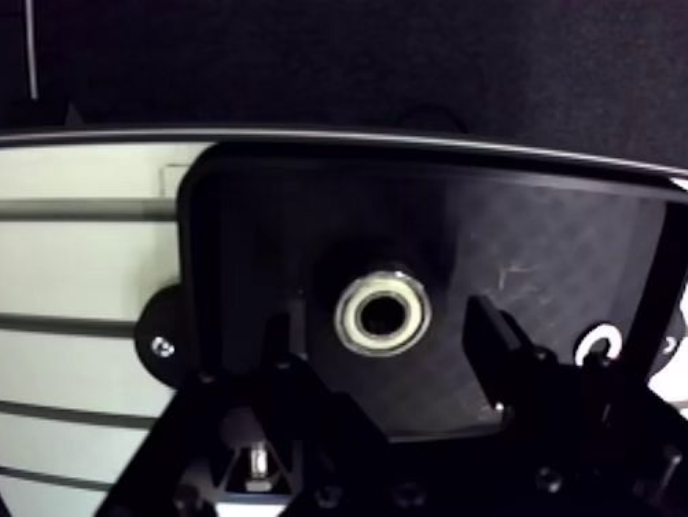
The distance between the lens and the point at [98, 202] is 17.6 cm.
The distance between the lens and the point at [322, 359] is 19.7 cm.
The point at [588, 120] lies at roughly 118.0 cm from the camera.
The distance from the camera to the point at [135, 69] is 103.3 cm.
